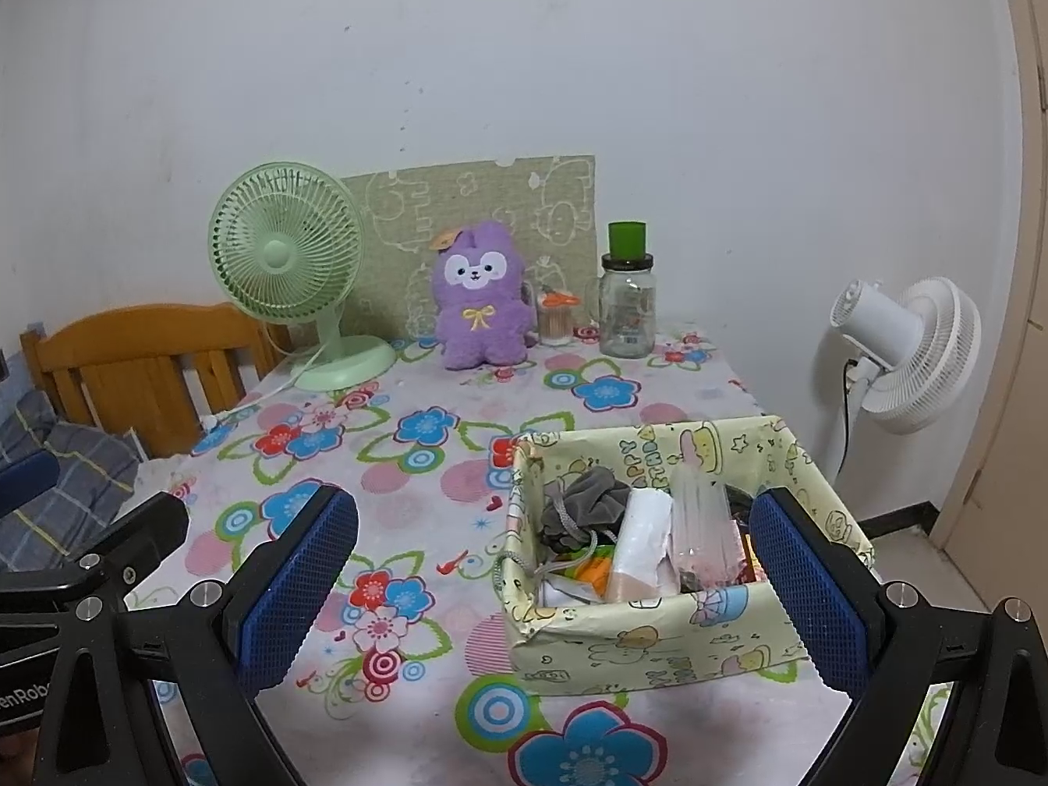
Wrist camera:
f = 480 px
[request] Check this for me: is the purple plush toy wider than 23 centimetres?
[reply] Nope.
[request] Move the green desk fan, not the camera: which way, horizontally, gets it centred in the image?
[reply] Right.
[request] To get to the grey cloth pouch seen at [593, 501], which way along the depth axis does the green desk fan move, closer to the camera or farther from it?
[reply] Closer.
